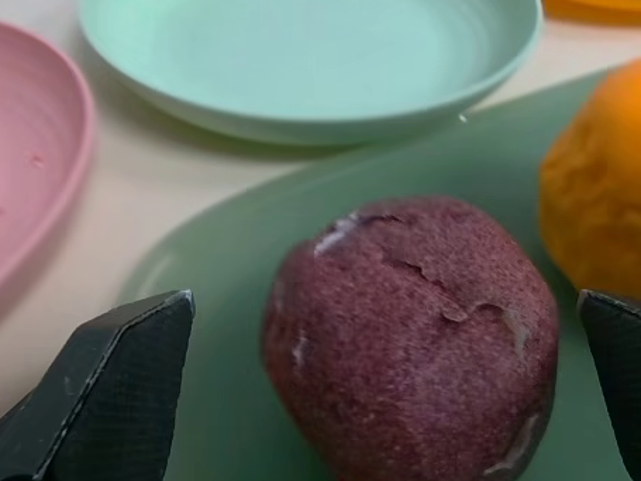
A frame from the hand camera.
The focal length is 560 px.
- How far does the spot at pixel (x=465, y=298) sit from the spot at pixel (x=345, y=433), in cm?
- They're about 3.1 cm apart.
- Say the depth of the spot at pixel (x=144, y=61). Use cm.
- Looks like 23.3 cm.
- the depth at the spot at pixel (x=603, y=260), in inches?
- Depth: 5.1 in.
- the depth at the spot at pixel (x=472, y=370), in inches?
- I'd say 3.6 in.
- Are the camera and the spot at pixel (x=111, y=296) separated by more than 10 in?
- no
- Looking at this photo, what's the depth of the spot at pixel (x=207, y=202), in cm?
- Looks like 18.8 cm.
